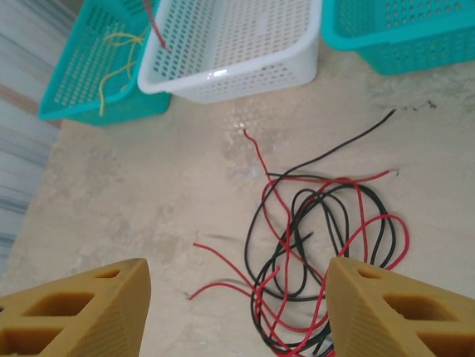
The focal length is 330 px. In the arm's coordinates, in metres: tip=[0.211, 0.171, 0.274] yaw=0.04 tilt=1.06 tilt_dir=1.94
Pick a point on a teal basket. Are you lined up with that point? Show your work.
Teal basket: at (410, 13)
Spot straight below the gripper: (389, 314)
Gap right in the picture ≈ 0.095 m
Gap up in the picture ≈ 0.328 m
Picture right, in the arm's axes = (cos(yaw), sin(yaw)) = (cos(0.04), sin(0.04)) = (0.999, 0.040)
Picture up, in the arm's axes = (-sin(yaw), cos(yaw)) = (-0.040, 0.999)
Move = gap right * picture right + gap up * picture up = 0.095 * (0.999, 0.040) + 0.328 * (-0.040, 0.999) = (0.082, 0.331) m
New position = tip + move = (0.211, 0.171) + (0.082, 0.331) = (0.293, 0.502) m
Distance to move = sqrt(0.082^2 + 0.331^2) = 0.341 m
Lined up (within 0.02 m)? 0.341 >= 0.02, so no
